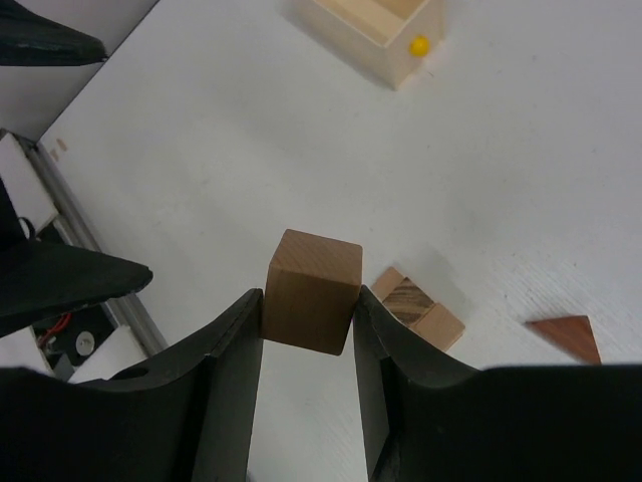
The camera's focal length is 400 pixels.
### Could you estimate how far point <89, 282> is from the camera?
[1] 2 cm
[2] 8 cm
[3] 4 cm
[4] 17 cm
[4] 17 cm

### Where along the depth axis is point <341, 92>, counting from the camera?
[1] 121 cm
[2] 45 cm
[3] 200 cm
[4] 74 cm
[2] 45 cm

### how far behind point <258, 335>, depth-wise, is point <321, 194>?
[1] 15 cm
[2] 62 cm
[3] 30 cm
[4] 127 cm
[3] 30 cm

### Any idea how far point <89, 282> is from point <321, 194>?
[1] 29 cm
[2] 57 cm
[1] 29 cm

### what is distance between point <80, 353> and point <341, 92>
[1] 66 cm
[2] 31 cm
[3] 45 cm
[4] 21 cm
[3] 45 cm

